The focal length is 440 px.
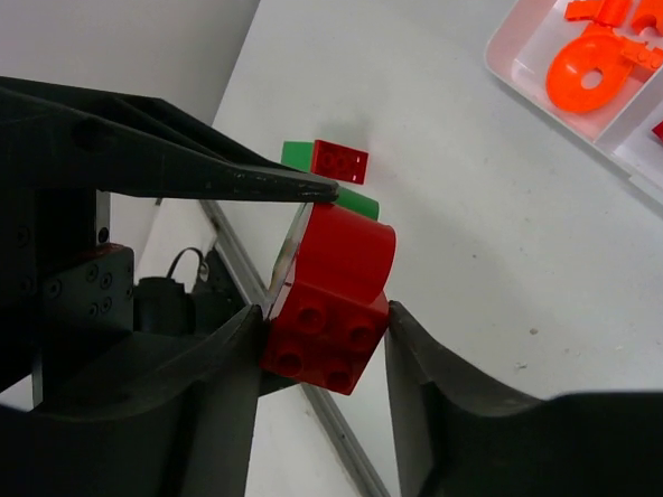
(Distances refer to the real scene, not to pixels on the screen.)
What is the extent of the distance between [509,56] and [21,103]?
0.31 metres

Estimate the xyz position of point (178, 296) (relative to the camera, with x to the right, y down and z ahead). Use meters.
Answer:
(-0.178, 0.056, 0.519)

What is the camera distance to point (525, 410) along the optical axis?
0.04 meters

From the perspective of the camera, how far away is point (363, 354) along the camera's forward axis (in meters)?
0.14

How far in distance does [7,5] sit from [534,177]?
24.10 inches

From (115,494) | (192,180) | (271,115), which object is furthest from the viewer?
(271,115)

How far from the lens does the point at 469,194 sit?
34.6 centimetres

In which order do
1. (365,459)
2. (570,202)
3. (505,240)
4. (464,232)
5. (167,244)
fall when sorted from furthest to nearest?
1. (167,244)
2. (365,459)
3. (464,232)
4. (505,240)
5. (570,202)

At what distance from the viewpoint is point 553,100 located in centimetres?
27.8

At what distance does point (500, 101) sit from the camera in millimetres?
330

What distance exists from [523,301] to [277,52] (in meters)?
0.42

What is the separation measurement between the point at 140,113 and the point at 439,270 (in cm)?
27.4

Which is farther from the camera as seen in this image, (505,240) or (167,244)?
(167,244)

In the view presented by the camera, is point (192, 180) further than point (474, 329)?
No

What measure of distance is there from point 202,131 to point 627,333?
26.5 centimetres

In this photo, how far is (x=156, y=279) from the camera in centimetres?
51.8

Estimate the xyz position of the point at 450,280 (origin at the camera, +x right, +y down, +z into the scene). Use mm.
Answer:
(97, 26, 356)

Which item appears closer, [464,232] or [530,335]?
[530,335]

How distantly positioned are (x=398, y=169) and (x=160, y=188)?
304mm

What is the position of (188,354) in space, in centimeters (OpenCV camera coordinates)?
(-3.2, 2.4, 9.9)

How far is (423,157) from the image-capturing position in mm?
380

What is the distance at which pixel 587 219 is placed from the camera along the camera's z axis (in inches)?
11.08

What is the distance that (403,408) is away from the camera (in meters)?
0.11
